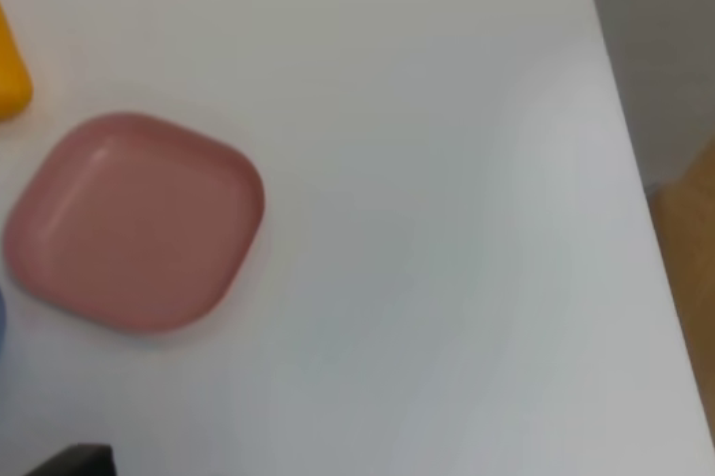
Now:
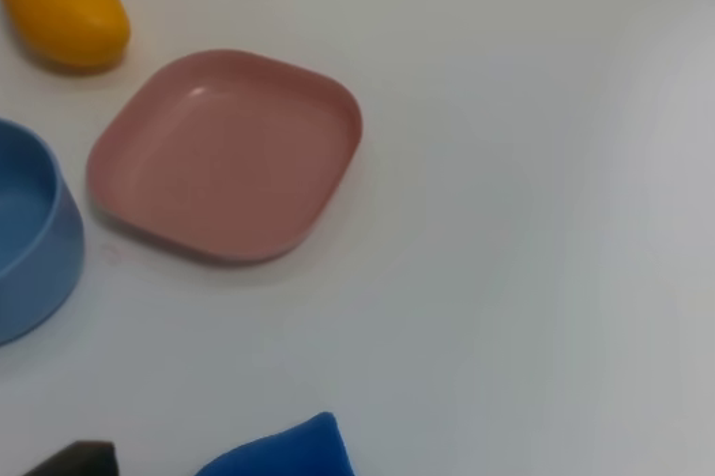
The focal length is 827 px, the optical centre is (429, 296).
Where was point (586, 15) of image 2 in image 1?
[477, 64]
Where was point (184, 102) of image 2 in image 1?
[91, 163]
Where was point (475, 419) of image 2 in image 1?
out of view
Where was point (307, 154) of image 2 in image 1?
[212, 219]
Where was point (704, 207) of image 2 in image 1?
[566, 276]
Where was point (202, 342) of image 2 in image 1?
[121, 415]
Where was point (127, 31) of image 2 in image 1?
[29, 93]
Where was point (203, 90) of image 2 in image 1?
[109, 149]
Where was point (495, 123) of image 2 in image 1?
[388, 184]
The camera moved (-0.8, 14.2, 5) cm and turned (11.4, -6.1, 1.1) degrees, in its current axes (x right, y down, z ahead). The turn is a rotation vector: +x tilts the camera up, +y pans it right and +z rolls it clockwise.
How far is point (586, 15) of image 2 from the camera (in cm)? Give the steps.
Same point in image 1: (477, 64)
Lens distortion: small
Without the rotation = (477, 64) rotated by (-11.4, 6.1, -1.1) degrees = (560, 231)
Disparity in y = 231 - 15 = 216 px
Pixels from centre = 231 - 296 = -65 px
Depth = (focal length · move down - pixels from centre · move ahead) / disparity = (827 · 14.2 - (-65) · 5) / 216 = (11743.4 - (-325)) / 216 = 12068.4 / 216 = 55.9 cm
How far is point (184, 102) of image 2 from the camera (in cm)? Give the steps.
Same point in image 1: (91, 163)
Lens distortion: small
Without the rotation = (91, 163) rotated by (-11.4, 6.1, -1.1) degrees = (192, 336)
Disparity in y = 336 - 102 = 234 px
Pixels from centre = 336 - 296 = 40 px
Depth = (focal length · move down - pixels from centre · move ahead) / disparity = (827 · 14.2 - 40 · 5) / 234 = (11743.4 - 200) / 234 = 11543.4 / 234 = 49.3 cm
